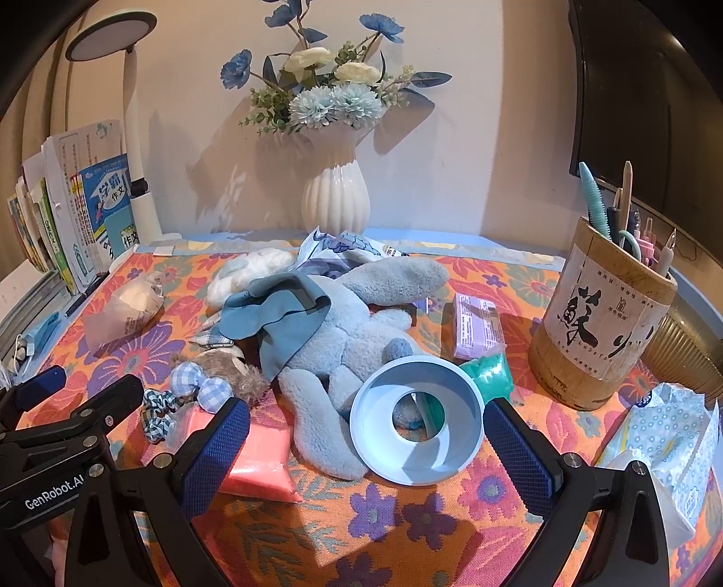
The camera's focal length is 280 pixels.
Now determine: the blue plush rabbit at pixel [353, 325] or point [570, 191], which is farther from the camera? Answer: Point [570, 191].
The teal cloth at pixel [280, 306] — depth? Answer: 16.7 cm.
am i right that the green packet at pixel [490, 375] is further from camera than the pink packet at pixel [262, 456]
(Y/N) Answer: Y.
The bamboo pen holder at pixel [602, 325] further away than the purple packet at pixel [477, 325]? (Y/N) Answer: N.
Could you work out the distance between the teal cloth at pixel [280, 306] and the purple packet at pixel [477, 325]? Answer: 14.8 cm.
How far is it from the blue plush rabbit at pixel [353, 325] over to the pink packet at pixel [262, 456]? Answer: 9.5 cm.
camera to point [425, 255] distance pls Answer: 34.5 cm.
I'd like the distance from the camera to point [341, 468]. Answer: 12.7 cm.
